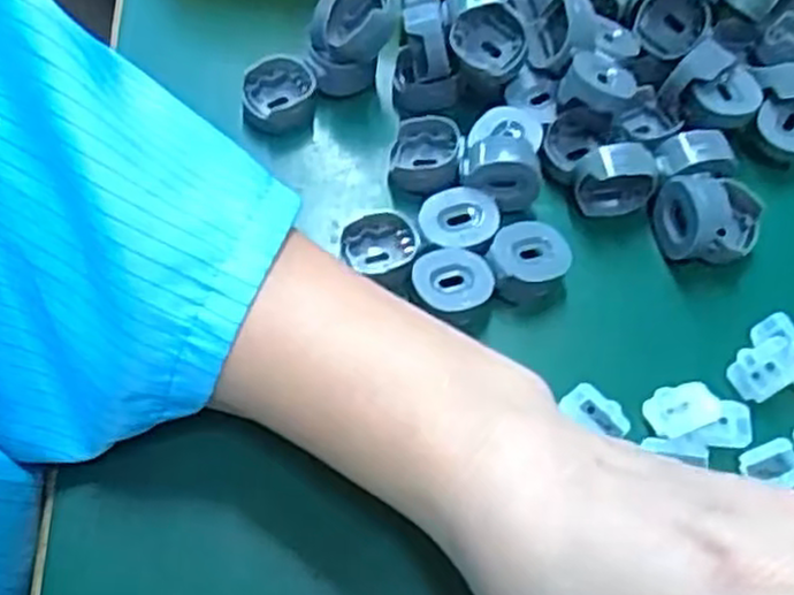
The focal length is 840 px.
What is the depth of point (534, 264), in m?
0.289
